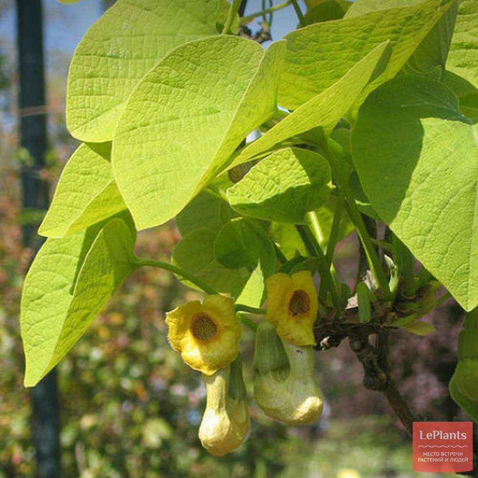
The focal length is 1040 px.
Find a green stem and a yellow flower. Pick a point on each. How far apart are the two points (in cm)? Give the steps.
Green stem: pixel (355, 214), depth ≈ 42.6 cm
Yellow flower: pixel (225, 410), depth ≈ 40.3 cm
Gap in the image plane ≈ 9.3 cm
Depth gap = 42.6 − 40.3 = 2.3 cm
Distance = √(gap in the image plane² + depth gap²) = √(9.3² + 2.3²) = 9.6 cm
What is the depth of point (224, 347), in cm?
40.3
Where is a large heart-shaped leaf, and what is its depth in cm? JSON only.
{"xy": [190, 121], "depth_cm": 34.9}
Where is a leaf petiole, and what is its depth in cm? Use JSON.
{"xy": [177, 271], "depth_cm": 44.8}
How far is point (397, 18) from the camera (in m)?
0.355
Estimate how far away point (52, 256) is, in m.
0.426
